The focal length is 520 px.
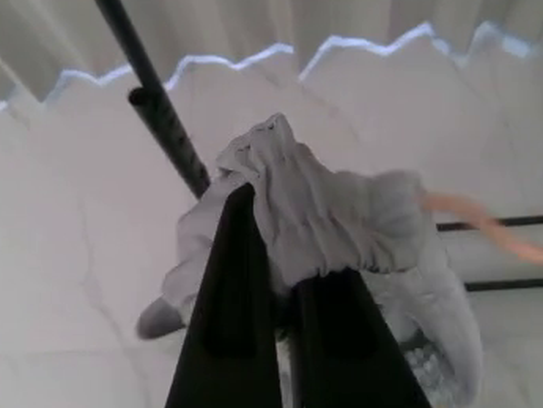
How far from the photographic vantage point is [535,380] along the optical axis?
42.61 inches

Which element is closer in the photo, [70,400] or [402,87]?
[70,400]

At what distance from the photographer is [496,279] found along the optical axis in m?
1.17

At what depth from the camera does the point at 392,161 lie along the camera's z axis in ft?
4.25

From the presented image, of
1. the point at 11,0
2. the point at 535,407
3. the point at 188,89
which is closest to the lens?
the point at 535,407

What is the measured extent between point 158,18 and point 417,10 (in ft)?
2.18

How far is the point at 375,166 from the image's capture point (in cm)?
128.6

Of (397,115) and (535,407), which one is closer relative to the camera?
(535,407)

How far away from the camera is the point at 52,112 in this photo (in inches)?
58.72

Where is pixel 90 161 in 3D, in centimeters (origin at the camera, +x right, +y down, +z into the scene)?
(-51.8, -12.2, 141.4)

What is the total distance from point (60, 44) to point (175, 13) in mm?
357

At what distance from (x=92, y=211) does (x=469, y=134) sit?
3.282 ft

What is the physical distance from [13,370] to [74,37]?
0.89 metres

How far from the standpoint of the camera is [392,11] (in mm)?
1301

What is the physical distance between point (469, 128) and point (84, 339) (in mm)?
1096

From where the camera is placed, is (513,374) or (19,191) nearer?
(513,374)

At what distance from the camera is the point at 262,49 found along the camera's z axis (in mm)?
1444

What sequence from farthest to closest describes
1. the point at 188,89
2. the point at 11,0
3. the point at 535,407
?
the point at 188,89, the point at 11,0, the point at 535,407

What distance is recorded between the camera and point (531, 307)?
1.14 m

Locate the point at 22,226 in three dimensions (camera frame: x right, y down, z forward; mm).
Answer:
(-696, 61, 1362)

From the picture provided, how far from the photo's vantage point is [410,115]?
1.35 m

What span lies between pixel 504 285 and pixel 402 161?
0.37 m

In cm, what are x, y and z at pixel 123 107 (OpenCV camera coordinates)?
(-43.6, -28.4, 146.7)
